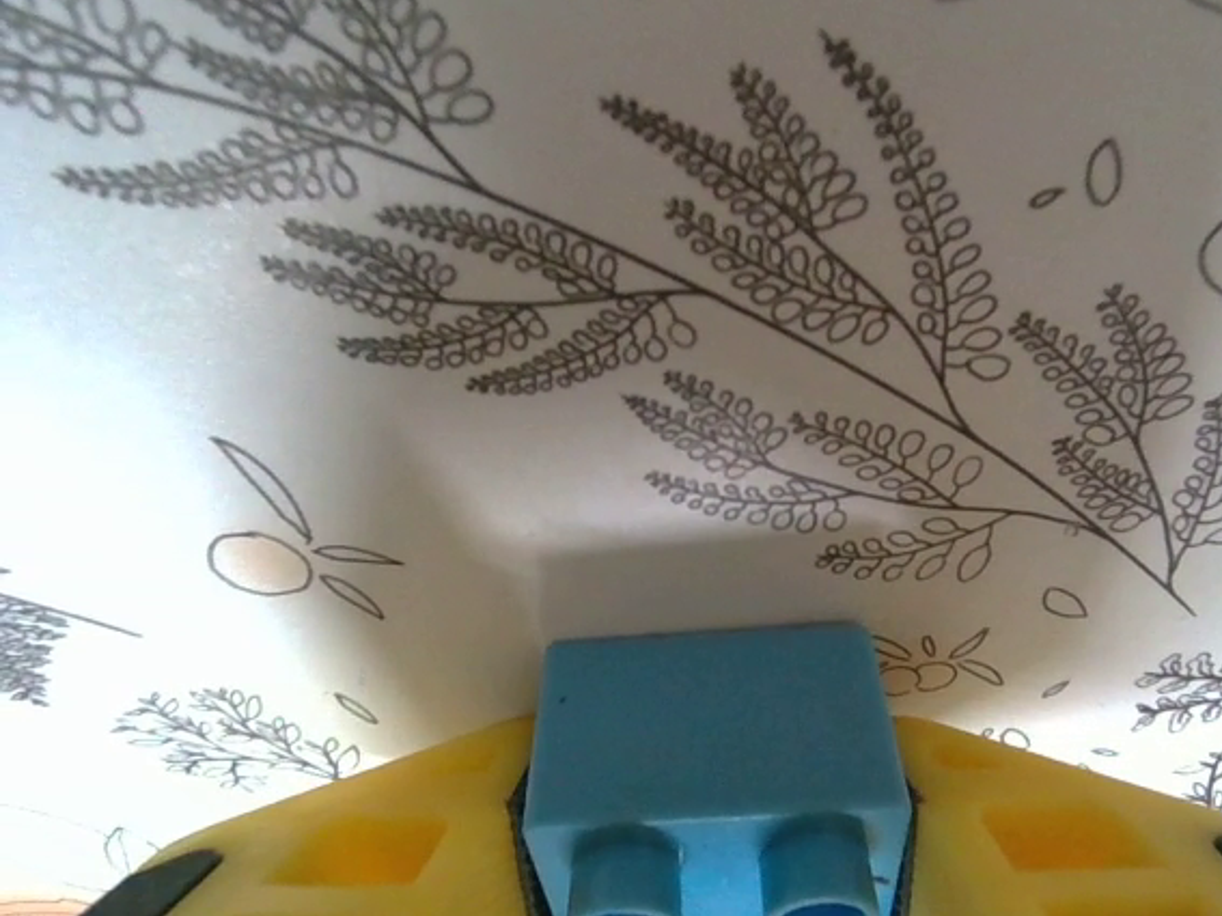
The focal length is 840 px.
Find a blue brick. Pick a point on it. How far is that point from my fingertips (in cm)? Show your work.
Where the fingertips would meet: at (713, 750), depth: about 9.4 cm
Blue brick: at (701, 755), depth: about 7.3 cm
Ahead = object depth - fingertip depth = 7.3 - 9.4 = -2.1 cm
Right of the fingertips: about -0.1 cm
Down from the fingertips: about -0.7 cm
Straight-line distance = sqrt(ahead^2 + right^2 + down^2) = sqrt((-2.1)^2 + (-0.1)^2 + (-0.7)^2) = 2.2 cm
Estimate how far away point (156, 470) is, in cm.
6.6
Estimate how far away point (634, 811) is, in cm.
6.9
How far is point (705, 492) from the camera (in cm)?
7.1
